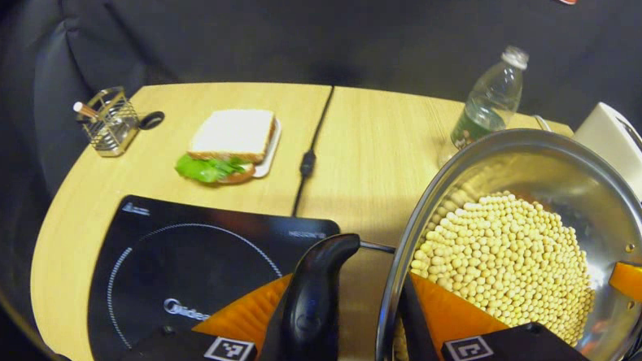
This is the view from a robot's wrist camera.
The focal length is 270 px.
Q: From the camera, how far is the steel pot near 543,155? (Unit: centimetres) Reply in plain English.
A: The distance between the lens and the steel pot near 543,155 is 15.0 cm.
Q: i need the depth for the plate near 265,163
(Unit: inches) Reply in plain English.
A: The distance from the camera to the plate near 265,163 is 12.2 in.
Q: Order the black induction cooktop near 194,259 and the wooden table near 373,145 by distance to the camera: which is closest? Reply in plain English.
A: When the black induction cooktop near 194,259 and the wooden table near 373,145 are compared by distance to the camera, the closer is the black induction cooktop.
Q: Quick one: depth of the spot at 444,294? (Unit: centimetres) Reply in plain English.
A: From where the picture was taken, the spot at 444,294 is about 10.7 cm away.
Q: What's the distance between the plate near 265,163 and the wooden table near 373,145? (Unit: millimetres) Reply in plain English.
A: The Euclidean distance from the plate near 265,163 to the wooden table near 373,145 measures 147 mm.
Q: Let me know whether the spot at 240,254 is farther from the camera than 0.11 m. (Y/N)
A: Y
